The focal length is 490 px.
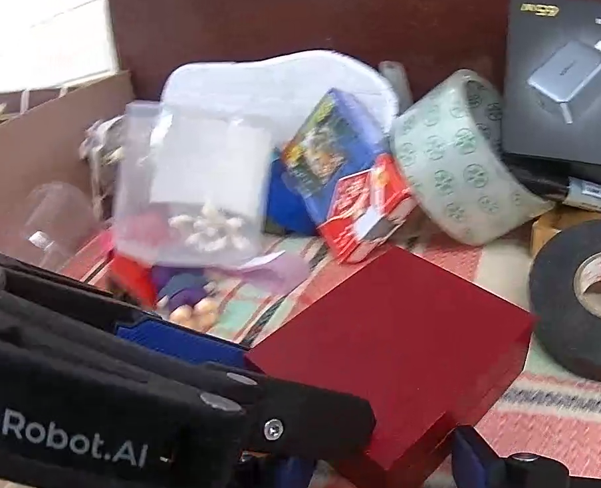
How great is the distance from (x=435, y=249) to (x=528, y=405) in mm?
120

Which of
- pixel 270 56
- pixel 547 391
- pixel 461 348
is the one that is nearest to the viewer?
pixel 461 348

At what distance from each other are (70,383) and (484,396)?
120mm

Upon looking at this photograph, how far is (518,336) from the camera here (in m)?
0.14

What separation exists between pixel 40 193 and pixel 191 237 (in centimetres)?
12.6

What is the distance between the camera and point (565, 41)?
0.22 metres

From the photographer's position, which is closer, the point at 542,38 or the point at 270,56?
the point at 542,38

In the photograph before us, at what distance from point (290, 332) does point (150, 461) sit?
85 millimetres

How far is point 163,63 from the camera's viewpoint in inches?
15.63

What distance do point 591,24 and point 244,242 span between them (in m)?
0.23

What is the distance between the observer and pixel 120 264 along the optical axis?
0.27 meters

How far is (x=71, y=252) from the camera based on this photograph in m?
0.32

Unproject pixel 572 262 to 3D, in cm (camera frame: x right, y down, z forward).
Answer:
(11.8, 0.5, 19.5)

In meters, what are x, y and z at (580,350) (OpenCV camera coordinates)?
(0.108, 0.039, 0.168)

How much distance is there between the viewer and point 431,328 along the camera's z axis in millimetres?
150

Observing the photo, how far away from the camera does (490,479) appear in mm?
92

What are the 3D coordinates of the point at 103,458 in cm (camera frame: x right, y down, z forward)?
(-3.4, 3.3, 7.1)

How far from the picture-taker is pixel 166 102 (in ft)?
1.32

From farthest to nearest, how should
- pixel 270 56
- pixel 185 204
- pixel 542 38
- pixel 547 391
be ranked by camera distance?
pixel 270 56 > pixel 185 204 > pixel 542 38 > pixel 547 391

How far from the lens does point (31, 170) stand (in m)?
0.32

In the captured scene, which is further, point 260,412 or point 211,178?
point 211,178

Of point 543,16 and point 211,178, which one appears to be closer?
point 543,16
